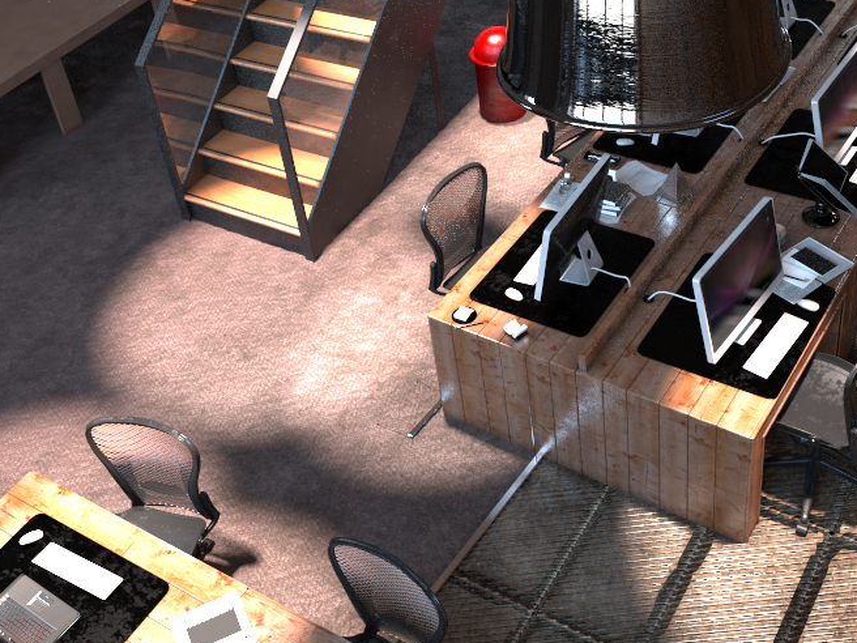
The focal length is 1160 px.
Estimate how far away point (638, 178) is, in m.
6.700
